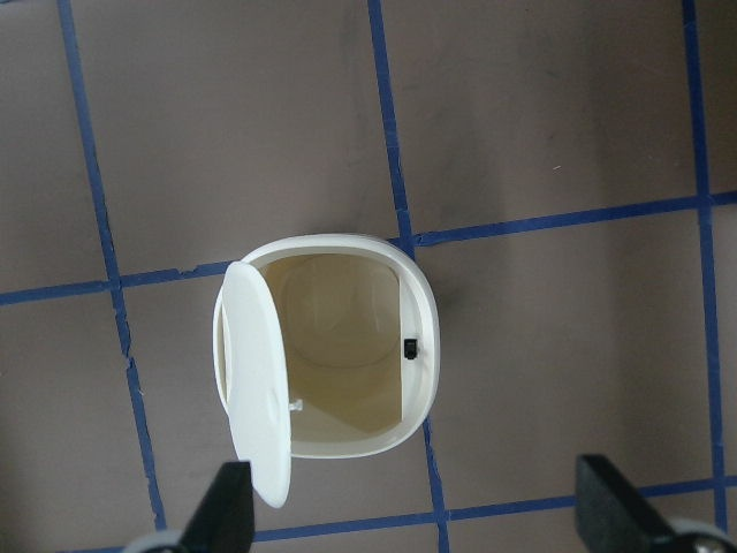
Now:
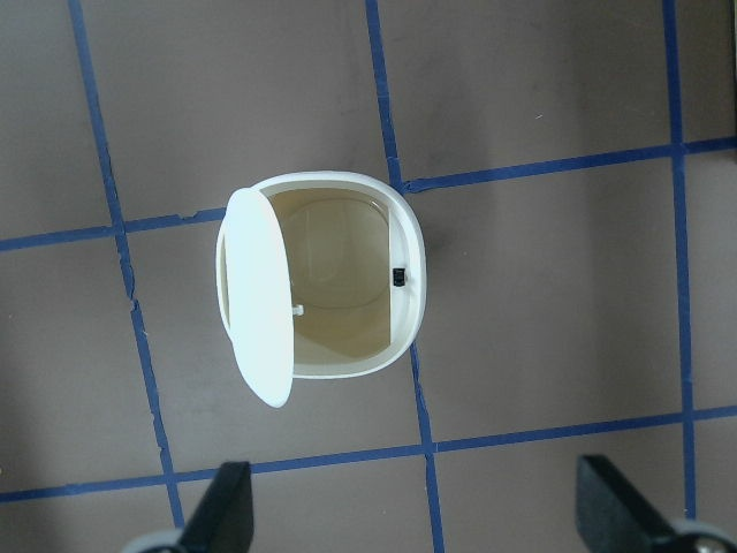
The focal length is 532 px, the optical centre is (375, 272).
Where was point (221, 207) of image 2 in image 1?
[222, 263]
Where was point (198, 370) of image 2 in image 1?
[196, 432]
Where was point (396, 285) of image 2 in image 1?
[408, 357]
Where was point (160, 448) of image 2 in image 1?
[155, 514]
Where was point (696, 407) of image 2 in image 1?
[727, 473]
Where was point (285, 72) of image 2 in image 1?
[290, 121]
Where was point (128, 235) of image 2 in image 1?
[124, 290]
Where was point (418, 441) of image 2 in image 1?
[430, 509]
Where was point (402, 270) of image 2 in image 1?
[414, 341]
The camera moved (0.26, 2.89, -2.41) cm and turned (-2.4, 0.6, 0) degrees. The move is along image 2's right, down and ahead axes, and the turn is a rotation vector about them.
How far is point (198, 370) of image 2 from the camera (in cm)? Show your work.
In image 1: (196, 432)
Lens distortion: small
Without the rotation = (196, 432) rotated by (2.4, -0.6, 0) degrees = (192, 409)
Shift in y = 409 − 370 = 39 px
Pixels from centre = 409 − 272 = 137 px
Depth = (focal length × move down − pixels from centre × move ahead) ÷ shift = (532 × 2.89 − 137 × (-2.41)) ÷ 39 = (1537.48 − (-330.17)) ÷ 39 = 1867.65 ÷ 39 = 47.9 cm
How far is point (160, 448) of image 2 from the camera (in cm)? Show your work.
In image 1: (155, 514)
Lens distortion: small
Without the rotation = (155, 514) rotated by (2.4, -0.6, 0) degrees = (152, 489)
Shift in y = 489 − 448 = 41 px
Pixels from centre = 489 − 272 = 217 px
Depth = (focal length × move down − pixels from centre × move ahead) ÷ shift = (532 × 2.89 − 217 × (-2.41)) ÷ 41 = (1537.48 − (-522.97)) ÷ 41 = 2060.45 ÷ 41 = 50.3 cm
